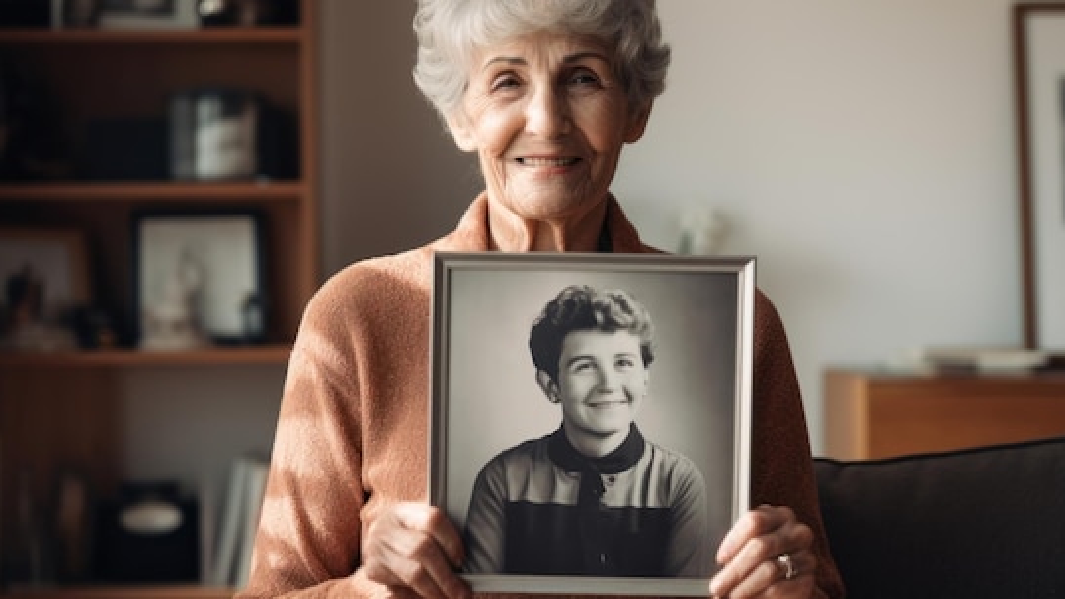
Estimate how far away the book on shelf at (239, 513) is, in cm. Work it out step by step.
Endpoints: (251, 456), (226, 586)
Physical size: about 30.4 cm
Size in pixels = sqrt((251 - 226)^2 + (586 - 456)^2) = 132 px
Focal length: about 1440 px
Distance from the camera = focal length * physical size / size in pixels = 1440 * 30.4 / 132 = 331.6 cm
